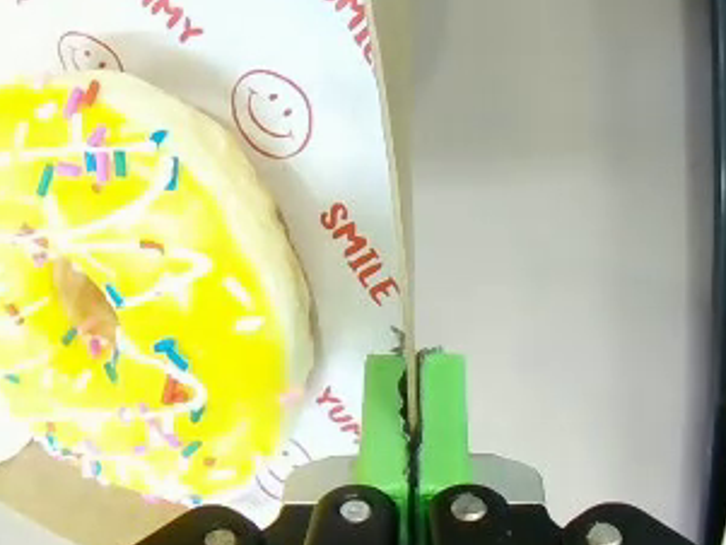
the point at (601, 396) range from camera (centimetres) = 36.1
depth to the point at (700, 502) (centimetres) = 37.0
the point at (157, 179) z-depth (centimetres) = 14.7
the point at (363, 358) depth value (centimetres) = 16.2
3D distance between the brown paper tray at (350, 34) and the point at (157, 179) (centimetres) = 4.2
